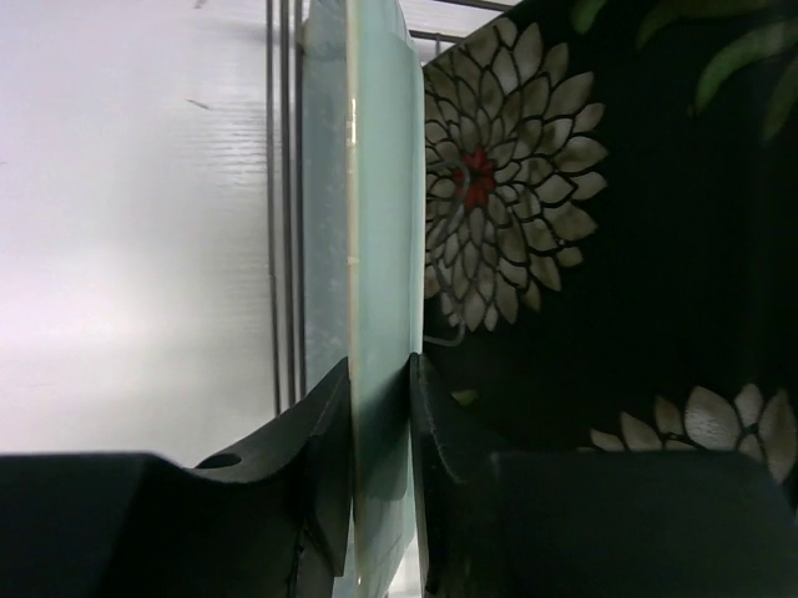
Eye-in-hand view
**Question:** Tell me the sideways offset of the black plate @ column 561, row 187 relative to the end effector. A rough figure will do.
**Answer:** Right 6 cm.

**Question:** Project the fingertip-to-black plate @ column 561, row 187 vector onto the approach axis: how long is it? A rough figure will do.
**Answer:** Around 7 cm.

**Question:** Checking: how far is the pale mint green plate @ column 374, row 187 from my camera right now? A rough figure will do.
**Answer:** Around 12 cm.

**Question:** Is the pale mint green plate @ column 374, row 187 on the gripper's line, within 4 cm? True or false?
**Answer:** False.

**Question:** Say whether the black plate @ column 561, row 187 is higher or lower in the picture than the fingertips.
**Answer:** Higher.

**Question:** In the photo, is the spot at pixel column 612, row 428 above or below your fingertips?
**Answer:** Below.

